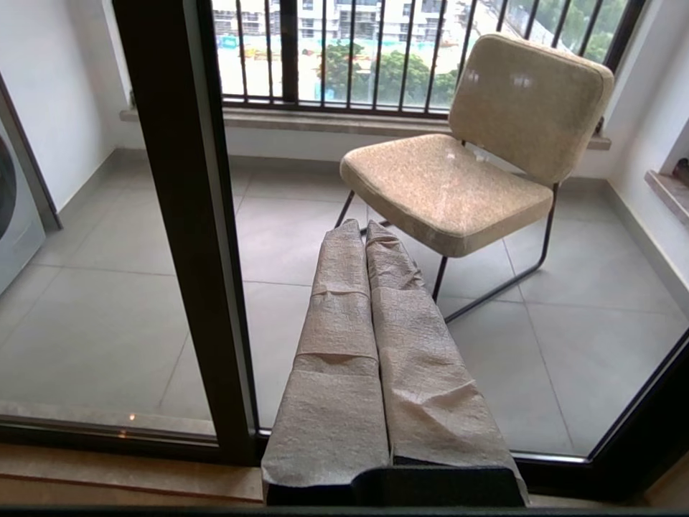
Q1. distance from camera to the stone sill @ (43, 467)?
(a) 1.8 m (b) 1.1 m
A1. (b) 1.1 m

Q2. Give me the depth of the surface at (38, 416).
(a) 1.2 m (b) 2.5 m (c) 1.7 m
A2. (a) 1.2 m

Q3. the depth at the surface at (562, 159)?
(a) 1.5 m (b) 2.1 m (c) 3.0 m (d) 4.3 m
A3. (a) 1.5 m

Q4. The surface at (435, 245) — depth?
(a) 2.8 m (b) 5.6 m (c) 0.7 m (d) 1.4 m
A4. (d) 1.4 m

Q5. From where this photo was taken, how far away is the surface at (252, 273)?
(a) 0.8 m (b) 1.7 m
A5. (b) 1.7 m

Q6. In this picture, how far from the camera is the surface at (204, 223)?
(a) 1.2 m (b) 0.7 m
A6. (b) 0.7 m

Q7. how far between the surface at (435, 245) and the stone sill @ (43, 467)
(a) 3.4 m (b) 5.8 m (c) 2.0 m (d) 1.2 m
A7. (d) 1.2 m

